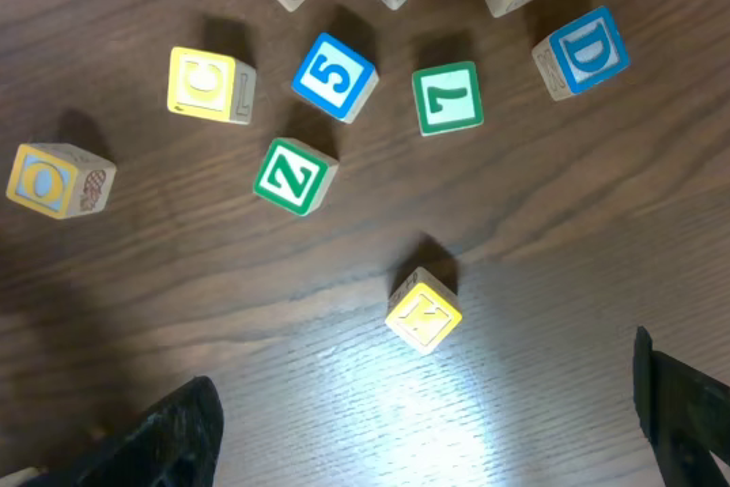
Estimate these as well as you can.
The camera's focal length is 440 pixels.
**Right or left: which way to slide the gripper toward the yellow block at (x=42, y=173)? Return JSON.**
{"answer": "left"}

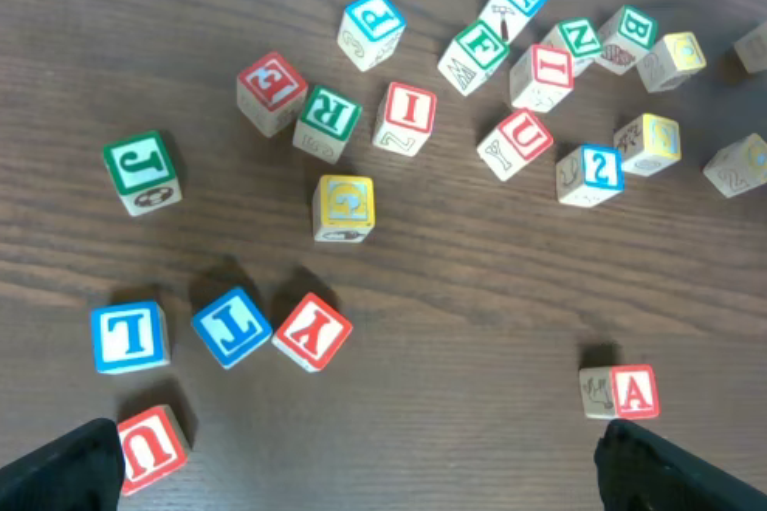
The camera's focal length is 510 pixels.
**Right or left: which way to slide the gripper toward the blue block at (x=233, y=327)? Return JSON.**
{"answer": "left"}

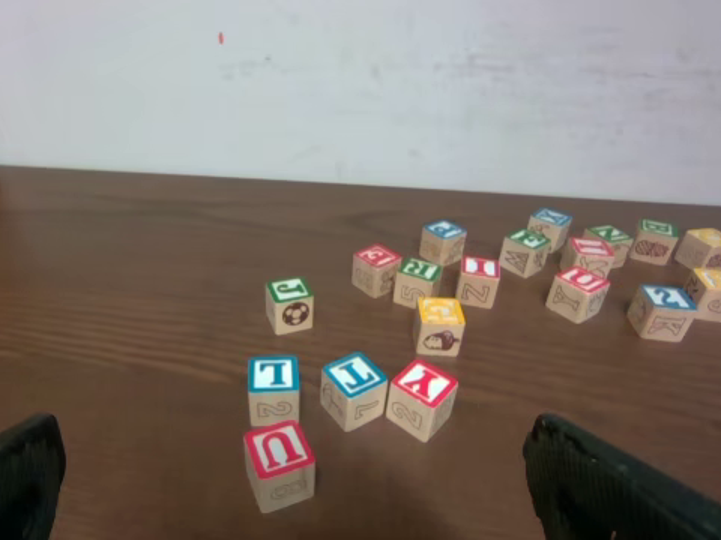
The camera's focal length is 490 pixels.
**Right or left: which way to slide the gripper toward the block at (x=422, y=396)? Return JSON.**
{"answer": "right"}

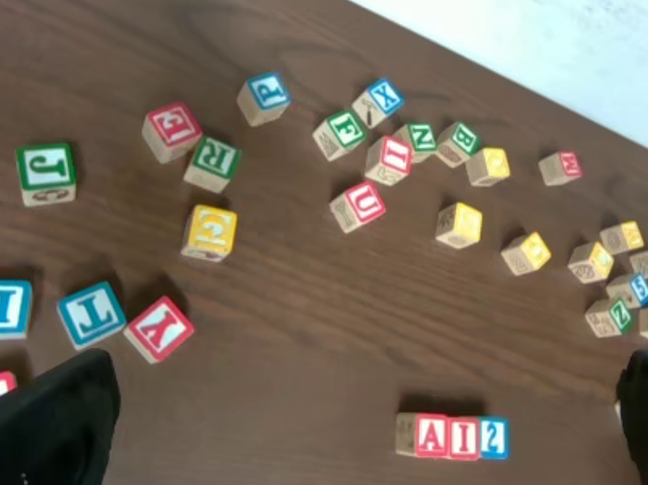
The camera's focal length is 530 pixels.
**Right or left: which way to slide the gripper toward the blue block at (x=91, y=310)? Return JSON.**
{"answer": "left"}

